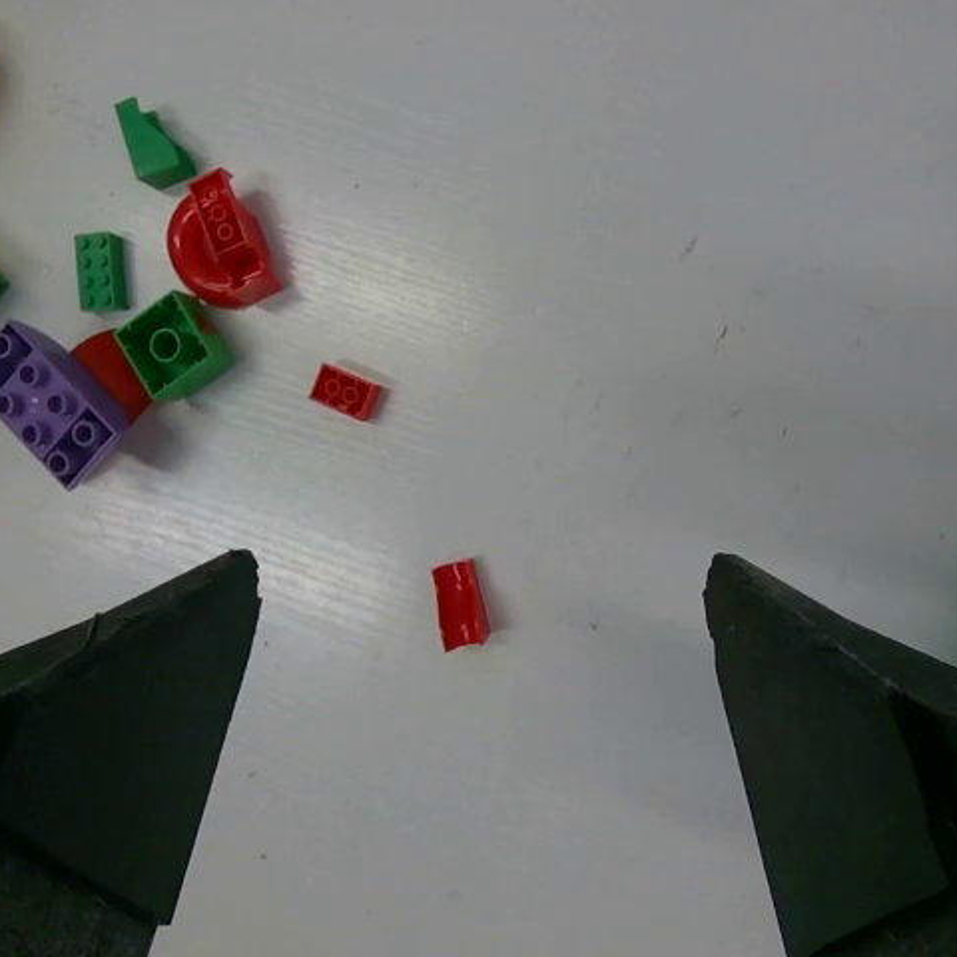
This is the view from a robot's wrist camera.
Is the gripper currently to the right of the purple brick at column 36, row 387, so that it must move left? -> Yes.
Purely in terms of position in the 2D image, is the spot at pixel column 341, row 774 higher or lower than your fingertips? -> Lower.
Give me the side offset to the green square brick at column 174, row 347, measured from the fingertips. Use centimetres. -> Left 13.0 cm.
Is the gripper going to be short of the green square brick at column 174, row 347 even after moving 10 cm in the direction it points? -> Yes.
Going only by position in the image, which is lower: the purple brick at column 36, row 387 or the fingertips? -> The fingertips.
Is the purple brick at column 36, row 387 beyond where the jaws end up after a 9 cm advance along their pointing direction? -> Yes.
